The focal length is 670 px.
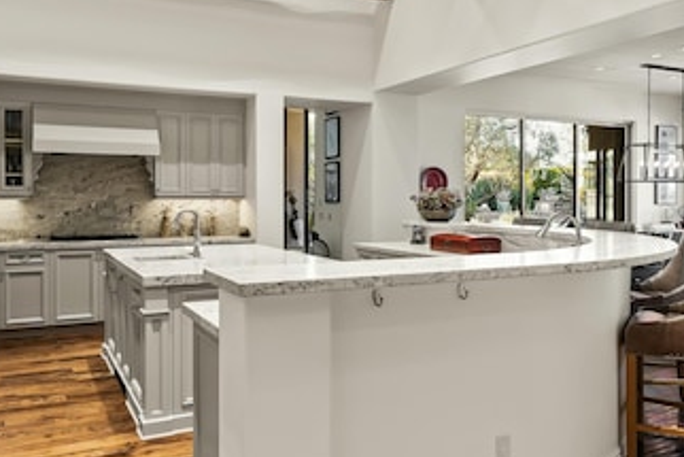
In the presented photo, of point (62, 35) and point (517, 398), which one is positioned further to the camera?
point (62, 35)

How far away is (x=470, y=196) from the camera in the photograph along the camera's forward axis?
9.66 meters

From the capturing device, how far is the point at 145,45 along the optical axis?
6.33 meters

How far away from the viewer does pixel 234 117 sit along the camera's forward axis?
23.9ft

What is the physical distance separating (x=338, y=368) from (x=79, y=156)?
18.5 ft

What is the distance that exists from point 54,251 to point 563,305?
5.13 m

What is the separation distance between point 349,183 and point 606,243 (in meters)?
4.49

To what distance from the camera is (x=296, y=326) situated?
2020mm

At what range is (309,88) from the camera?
22.8ft

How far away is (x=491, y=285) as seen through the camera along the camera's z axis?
2474 mm

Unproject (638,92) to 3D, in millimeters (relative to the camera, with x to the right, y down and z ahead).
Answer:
(4294, -1973, 9677)

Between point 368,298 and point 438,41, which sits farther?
point 438,41

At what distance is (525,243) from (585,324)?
1667 millimetres

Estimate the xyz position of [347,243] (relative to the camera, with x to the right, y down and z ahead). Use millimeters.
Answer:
(63, 166, 7734)

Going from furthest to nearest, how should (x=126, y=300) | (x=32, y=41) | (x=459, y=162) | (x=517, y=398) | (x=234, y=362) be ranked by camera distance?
(x=459, y=162), (x=32, y=41), (x=126, y=300), (x=517, y=398), (x=234, y=362)

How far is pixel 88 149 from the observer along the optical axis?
6419 mm

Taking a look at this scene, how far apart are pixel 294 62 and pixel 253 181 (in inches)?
51.3

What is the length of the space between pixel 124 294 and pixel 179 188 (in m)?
2.86

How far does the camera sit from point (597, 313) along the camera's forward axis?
2.93 metres

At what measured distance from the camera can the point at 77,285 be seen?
6.48 meters

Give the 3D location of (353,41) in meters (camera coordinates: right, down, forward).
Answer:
(0.13, -2.01, 7.17)

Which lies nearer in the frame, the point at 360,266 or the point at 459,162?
the point at 360,266

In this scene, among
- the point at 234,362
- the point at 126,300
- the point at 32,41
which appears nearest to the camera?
the point at 234,362
